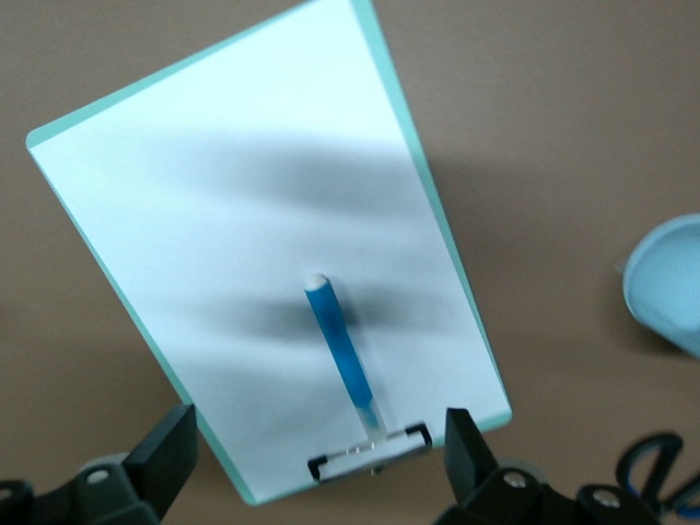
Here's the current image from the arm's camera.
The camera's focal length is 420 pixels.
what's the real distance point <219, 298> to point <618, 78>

about 0.283 m

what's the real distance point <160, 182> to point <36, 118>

about 0.080 m

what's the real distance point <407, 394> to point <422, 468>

about 0.072 m

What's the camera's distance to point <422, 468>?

about 0.331 m

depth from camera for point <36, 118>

about 0.253 m

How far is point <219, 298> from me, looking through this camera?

about 0.286 m

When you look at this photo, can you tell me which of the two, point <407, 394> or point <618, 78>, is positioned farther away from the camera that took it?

point <407, 394>

